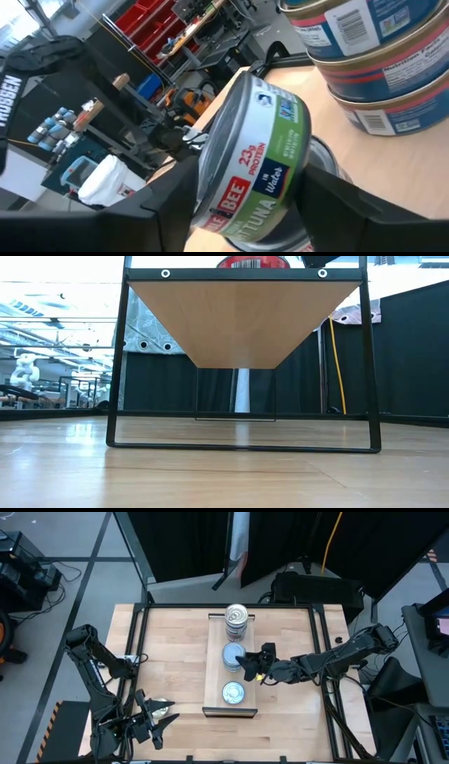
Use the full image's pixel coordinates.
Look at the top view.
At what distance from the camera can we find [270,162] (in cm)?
8.6

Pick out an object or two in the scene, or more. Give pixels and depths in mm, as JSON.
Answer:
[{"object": "tilted tin", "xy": [256, 161], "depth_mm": 85}]

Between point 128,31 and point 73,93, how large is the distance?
134.5 cm

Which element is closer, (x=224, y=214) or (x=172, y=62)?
(x=224, y=214)

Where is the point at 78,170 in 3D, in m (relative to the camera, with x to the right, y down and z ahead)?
(-1.464, 0.428, 2.234)

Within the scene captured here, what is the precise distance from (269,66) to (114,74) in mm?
3998

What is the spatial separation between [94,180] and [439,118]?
2.359 m

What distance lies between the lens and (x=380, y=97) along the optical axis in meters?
0.150

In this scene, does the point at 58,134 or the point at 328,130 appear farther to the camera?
the point at 58,134

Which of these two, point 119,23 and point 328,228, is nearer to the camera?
point 328,228

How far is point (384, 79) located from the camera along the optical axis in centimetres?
13.9

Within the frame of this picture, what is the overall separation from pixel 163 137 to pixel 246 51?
6.313 feet

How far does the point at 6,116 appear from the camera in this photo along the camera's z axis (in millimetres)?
364

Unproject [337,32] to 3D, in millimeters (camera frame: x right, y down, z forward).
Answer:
(64, -54, 129)

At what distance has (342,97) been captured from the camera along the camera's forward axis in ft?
0.576

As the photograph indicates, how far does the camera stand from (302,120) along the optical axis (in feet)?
0.307

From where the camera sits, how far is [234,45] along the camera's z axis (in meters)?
2.216

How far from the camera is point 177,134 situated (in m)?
0.600
